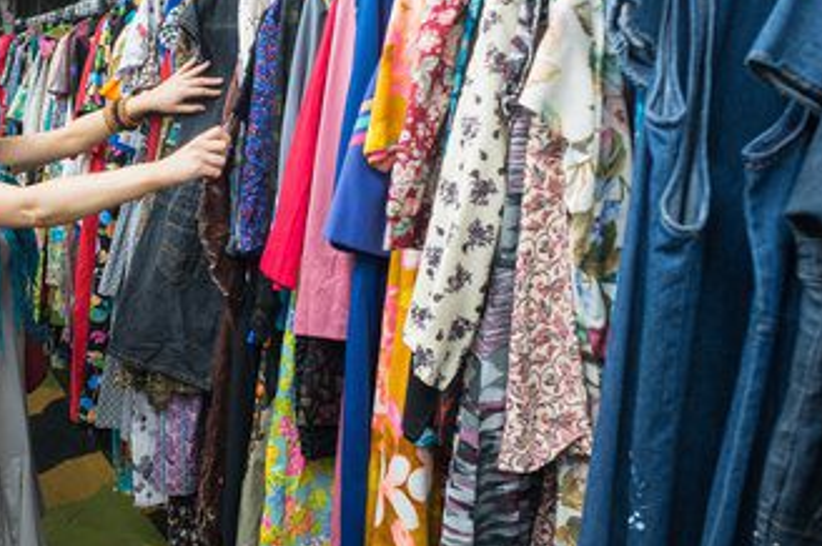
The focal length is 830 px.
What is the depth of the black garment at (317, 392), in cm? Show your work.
Endpoints: (321, 338), (313, 460)
True size: about 21.2 cm
Size in the image = sqrt((321 - 313)^2 + (460 - 338)^2) = 122 px
Depth = focal length * true size / size in the image = 830 * 21.2 / 122 = 144.2 cm
